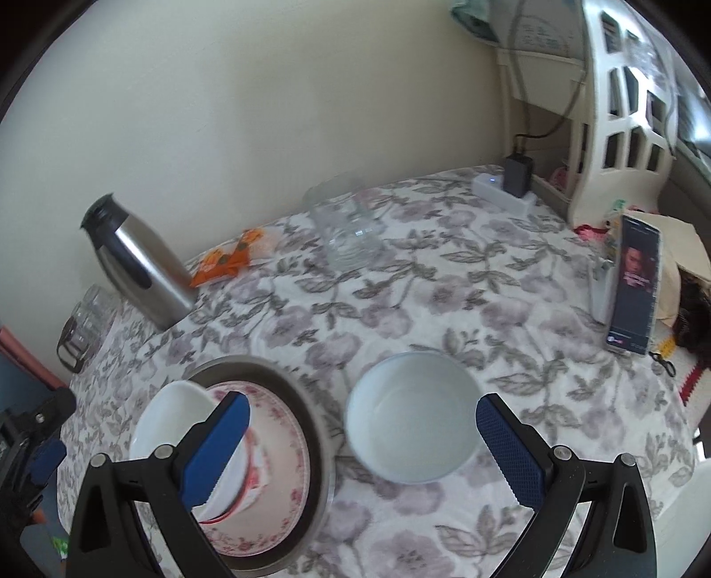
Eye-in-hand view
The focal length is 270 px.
Looking through the camera, pixel (557, 268) is about 30 centimetres away.
Depth-wise, of pixel (265, 279) and pixel (453, 129), the nearer is pixel (265, 279).
In the real scene, pixel (503, 384) and pixel (557, 268) are separated by 19 centimetres, point to point.
The range from the camera to pixel (503, 384) is 24 centimetres.
Pixel (462, 323) has a depth from the camera of 29 centimetres.
From the camera's viewpoint, the farther of pixel (459, 403) and pixel (525, 270) is pixel (525, 270).
The direct distance between pixel (265, 279) and pixel (525, 270) works out to 38 centimetres.
